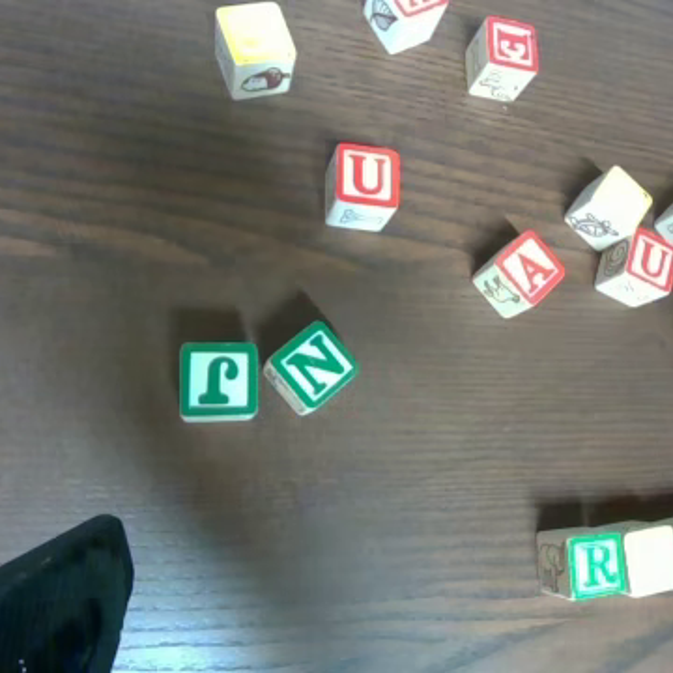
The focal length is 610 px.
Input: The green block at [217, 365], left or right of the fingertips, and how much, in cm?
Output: About 8 centimeters to the left, I think.
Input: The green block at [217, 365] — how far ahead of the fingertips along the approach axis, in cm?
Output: 15 centimeters or so.
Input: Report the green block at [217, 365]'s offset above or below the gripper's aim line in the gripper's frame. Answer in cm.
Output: It's 5 centimeters down.
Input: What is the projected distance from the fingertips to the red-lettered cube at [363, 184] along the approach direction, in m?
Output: I'd say 0.22 meters.
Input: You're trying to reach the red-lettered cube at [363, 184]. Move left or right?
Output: Easy: left.
